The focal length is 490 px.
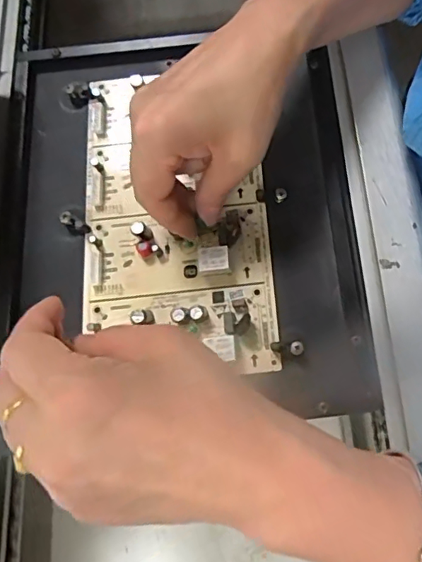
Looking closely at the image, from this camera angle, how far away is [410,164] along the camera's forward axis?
1.058 feet

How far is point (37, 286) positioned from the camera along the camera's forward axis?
37.0cm

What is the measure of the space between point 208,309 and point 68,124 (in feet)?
0.59

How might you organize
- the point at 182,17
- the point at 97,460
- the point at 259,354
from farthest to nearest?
1. the point at 182,17
2. the point at 259,354
3. the point at 97,460

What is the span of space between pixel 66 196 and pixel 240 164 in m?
0.15

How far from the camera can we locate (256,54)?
0.25m

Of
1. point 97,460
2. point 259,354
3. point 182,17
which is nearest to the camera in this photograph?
point 97,460

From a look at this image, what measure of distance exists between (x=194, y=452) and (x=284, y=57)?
0.20 metres

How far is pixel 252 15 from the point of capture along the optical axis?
264 millimetres

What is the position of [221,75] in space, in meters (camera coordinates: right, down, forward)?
(0.006, -0.112, 0.255)

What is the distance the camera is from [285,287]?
0.33 metres

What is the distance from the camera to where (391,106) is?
0.33m

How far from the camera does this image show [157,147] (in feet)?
0.85

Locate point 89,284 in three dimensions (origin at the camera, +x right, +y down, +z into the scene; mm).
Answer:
(-78, -2, 350)

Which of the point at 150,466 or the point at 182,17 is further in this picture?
the point at 182,17

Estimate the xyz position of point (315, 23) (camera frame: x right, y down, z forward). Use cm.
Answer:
(6.0, -14.9, 25.9)

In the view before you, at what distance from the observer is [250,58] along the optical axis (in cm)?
25.4

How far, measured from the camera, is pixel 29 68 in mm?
382

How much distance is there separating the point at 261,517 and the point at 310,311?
0.455 ft

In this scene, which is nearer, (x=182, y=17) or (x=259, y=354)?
(x=259, y=354)

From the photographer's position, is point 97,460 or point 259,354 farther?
point 259,354

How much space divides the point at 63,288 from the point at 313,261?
0.17 metres

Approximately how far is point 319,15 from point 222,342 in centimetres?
20.4
